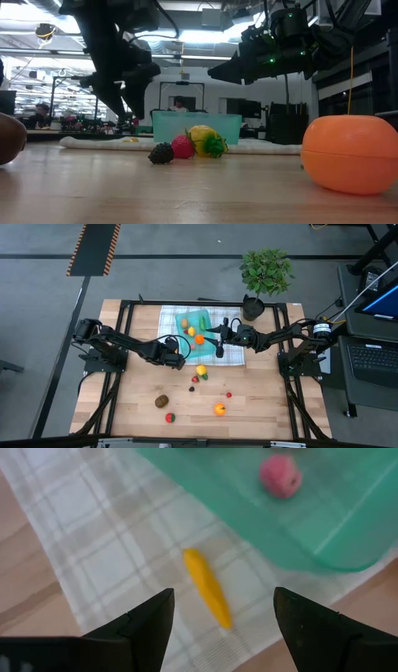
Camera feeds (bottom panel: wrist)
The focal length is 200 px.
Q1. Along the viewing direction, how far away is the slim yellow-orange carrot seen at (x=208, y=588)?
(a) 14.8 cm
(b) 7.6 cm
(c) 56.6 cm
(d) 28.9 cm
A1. a

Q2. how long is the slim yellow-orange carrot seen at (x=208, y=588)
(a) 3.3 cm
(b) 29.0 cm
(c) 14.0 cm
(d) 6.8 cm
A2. d

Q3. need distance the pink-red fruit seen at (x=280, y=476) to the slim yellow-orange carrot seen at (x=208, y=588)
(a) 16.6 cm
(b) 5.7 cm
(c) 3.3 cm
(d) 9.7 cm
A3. d

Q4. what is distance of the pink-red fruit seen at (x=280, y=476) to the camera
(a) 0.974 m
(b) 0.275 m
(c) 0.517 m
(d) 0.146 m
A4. d

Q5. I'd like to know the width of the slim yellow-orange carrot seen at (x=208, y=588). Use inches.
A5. 0.7 in

